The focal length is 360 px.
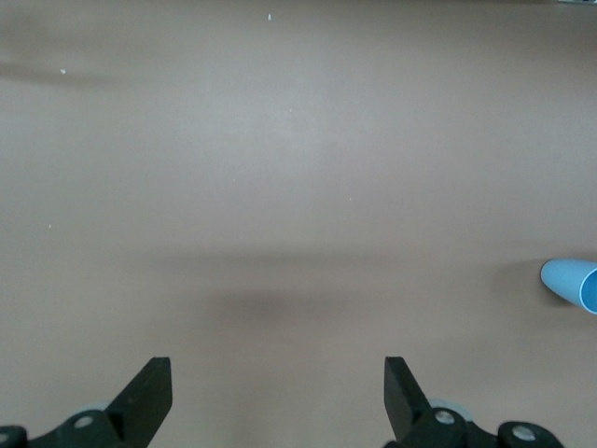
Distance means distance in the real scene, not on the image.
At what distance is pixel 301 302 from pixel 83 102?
479 millimetres

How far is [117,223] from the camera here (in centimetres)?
59.5

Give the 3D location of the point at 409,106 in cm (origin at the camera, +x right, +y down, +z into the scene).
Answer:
(17.7, -19.8, 58.8)

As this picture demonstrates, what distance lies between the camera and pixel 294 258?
2.041ft

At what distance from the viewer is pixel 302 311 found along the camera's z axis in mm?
640

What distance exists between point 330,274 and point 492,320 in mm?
317

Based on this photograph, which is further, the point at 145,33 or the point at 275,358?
the point at 275,358

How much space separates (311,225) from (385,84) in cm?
25.9

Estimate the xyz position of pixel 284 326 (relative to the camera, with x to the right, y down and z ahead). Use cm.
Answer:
(-3.1, 17.4, 64.3)

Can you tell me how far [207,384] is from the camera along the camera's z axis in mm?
654

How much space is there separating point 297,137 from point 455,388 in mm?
553

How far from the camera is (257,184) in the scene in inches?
23.49

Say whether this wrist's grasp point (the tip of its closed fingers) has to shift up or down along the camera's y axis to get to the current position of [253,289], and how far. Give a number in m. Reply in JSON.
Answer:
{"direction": "down", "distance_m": 0.045}

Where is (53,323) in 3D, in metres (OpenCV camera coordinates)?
(-0.427, 0.164, 0.618)

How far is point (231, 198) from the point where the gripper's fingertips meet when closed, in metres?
0.460

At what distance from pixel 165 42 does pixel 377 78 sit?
0.334 metres

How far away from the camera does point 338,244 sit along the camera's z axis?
0.622m

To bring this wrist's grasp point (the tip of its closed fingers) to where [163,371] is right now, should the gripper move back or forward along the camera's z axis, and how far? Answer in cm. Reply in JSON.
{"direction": "back", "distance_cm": 2.1}

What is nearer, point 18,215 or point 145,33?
point 145,33

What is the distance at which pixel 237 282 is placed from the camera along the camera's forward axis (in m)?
0.624

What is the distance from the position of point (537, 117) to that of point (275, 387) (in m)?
0.658

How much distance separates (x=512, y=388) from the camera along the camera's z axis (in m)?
0.692

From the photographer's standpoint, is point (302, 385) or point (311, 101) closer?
point (311, 101)

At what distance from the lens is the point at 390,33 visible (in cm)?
56.6

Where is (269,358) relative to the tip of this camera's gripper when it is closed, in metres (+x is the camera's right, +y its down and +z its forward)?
(-0.048, 0.174, 0.488)

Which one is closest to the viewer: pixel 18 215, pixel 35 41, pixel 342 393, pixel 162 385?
pixel 162 385

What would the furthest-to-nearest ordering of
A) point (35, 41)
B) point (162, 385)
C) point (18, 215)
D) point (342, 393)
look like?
point (342, 393) > point (18, 215) > point (35, 41) > point (162, 385)
